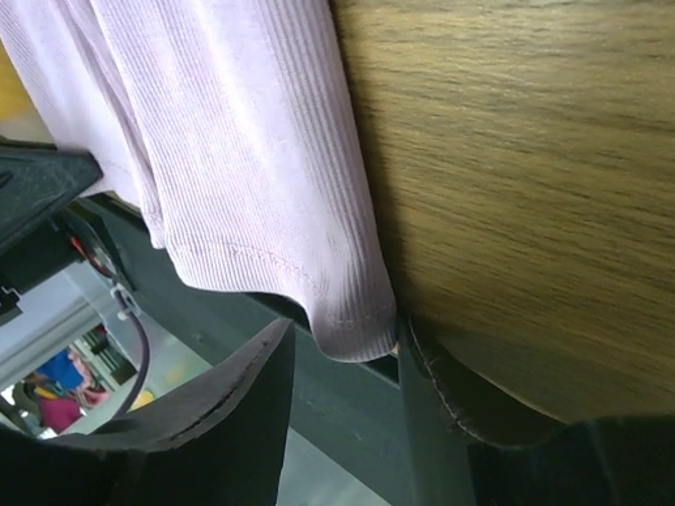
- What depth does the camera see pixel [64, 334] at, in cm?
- around 74.9 centimeters
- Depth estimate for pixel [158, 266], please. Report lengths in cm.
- around 30.8 centimeters
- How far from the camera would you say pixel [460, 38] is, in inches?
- around 3.2 inches
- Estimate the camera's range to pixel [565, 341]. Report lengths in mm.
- around 106 millimeters
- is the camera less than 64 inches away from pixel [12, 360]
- yes
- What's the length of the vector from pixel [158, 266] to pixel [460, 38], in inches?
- around 10.3 inches
